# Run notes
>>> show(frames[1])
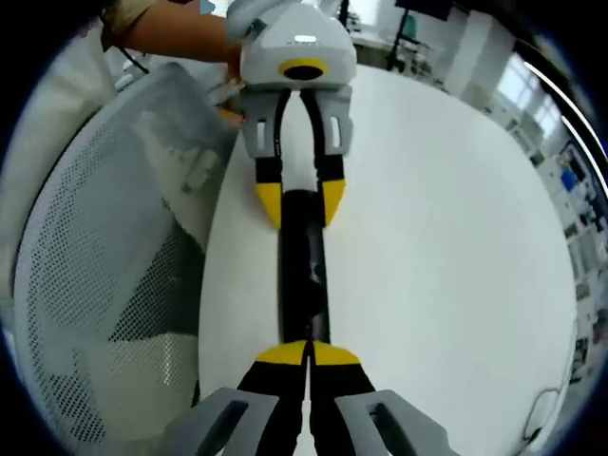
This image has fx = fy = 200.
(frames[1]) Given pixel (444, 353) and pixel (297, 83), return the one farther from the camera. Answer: pixel (444, 353)
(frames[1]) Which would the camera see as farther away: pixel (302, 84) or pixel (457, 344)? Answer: pixel (457, 344)
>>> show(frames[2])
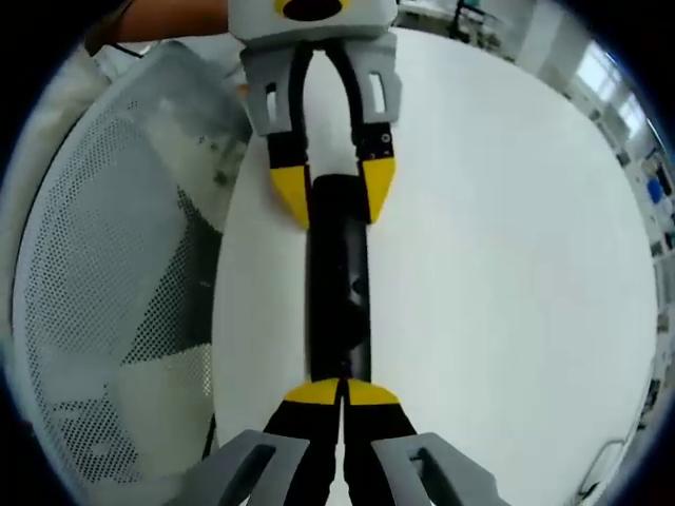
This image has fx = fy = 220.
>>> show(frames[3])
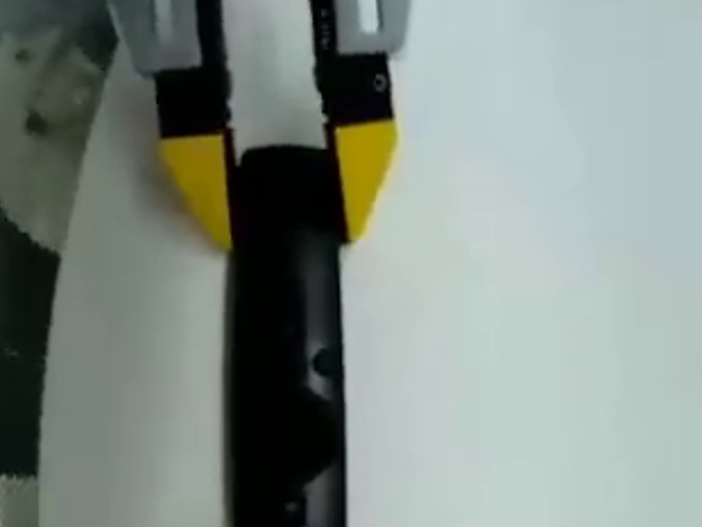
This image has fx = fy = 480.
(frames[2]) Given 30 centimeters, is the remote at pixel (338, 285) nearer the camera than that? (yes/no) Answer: yes
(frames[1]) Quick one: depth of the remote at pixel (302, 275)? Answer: 17.0 centimeters
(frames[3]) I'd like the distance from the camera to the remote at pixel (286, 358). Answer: 15.8 centimeters
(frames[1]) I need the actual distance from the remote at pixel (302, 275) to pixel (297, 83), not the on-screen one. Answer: 16.0 centimeters
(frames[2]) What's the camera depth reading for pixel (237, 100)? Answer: 18.1 centimeters
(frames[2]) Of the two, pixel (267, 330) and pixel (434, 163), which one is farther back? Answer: pixel (434, 163)
